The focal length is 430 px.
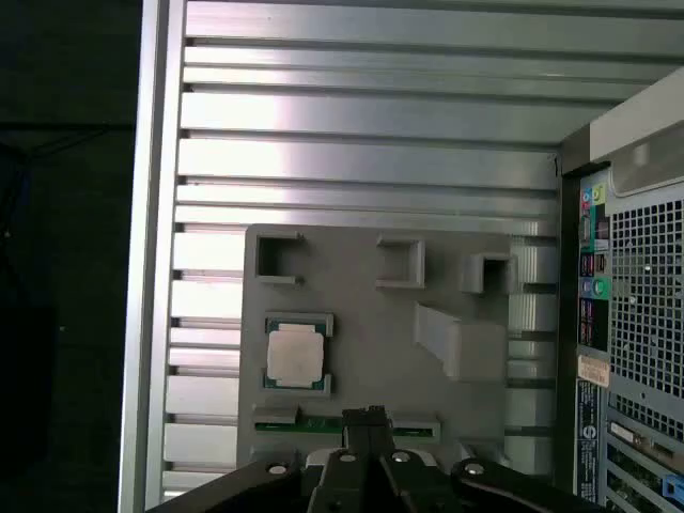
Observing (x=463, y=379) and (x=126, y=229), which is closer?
(x=463, y=379)

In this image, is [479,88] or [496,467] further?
[479,88]

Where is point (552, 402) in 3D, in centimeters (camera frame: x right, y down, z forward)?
(17.7, 11.8, 35.0)

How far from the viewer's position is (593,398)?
1.074 feet

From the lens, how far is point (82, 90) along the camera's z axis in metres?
1.20

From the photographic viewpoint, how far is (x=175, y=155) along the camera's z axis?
358 millimetres

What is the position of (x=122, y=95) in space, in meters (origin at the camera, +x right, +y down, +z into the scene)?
(-0.621, -0.472, 1.200)

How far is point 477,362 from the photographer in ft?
0.68

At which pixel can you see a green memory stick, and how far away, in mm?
(311, 424), 331 mm

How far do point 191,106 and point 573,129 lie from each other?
32.4cm

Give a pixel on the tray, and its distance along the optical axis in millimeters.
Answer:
(363, 290), 347 millimeters

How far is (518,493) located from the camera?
0.312 feet

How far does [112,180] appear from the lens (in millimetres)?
1204

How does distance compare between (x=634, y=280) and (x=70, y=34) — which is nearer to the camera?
(x=634, y=280)

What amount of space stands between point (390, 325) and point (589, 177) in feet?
0.63

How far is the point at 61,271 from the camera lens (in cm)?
120.3

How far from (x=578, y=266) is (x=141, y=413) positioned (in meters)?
0.38

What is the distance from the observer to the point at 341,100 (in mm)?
358

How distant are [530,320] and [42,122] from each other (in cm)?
131.5
